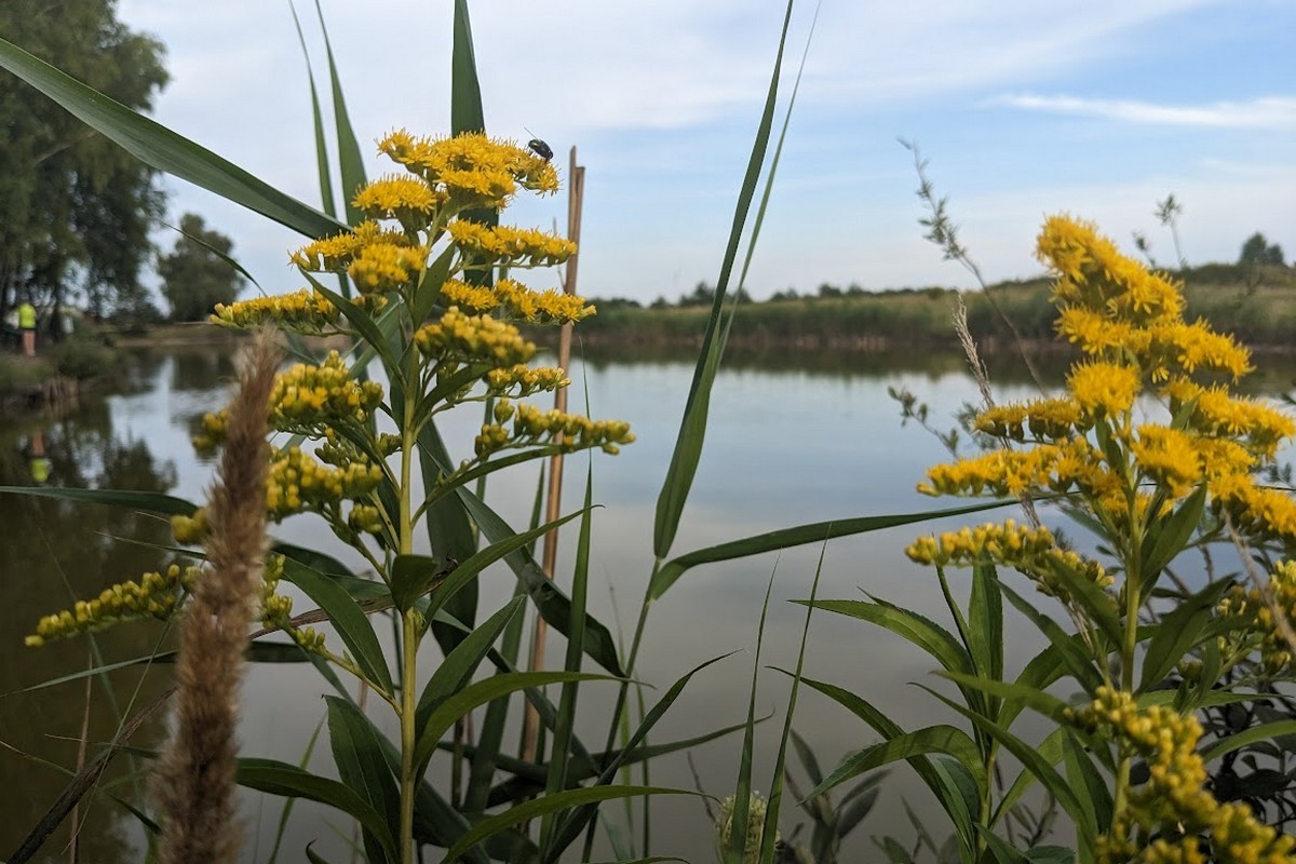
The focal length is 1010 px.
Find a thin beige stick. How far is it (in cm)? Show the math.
Location: (553, 463)
Opposite edges: (527, 759), (575, 148)
Size in pixels = sqrt((575 - 527)^2 + (759 - 148)^2) = 613 px
True size: about 47.3 cm
Depth = focal length * true size / size in pixels = 1010 * 47.3 / 613 = 77.9 cm
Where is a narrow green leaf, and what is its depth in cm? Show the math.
Location: (568, 664)
Opposite edges: (549, 855), (591, 459)
Size in pixels = sqrt((591 - 549)^2 + (855 - 459)^2) = 398 px
True size: about 22.1 cm
Depth = focal length * true size / size in pixels = 1010 * 22.1 / 398 = 56.1 cm
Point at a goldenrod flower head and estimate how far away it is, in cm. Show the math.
Location: (119, 605)
Opposite edges: (26, 638), (199, 577)
Size in pixels = sqrt((199 - 26)^2 + (638 - 577)^2) = 183 px
True size: about 8.7 cm
Depth = focal length * true size / size in pixels = 1010 * 8.7 / 183 = 48.0 cm
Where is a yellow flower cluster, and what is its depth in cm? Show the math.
Location: (1011, 553)
Opposite edges: (915, 540), (1112, 577)
Size in pixels = sqrt((1112 - 915)^2 + (577 - 540)^2) = 200 px
True size: about 8.9 cm
Depth = focal length * true size / size in pixels = 1010 * 8.9 / 200 = 44.9 cm
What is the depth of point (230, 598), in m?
0.28
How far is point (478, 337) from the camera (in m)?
0.47
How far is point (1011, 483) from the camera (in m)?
0.46
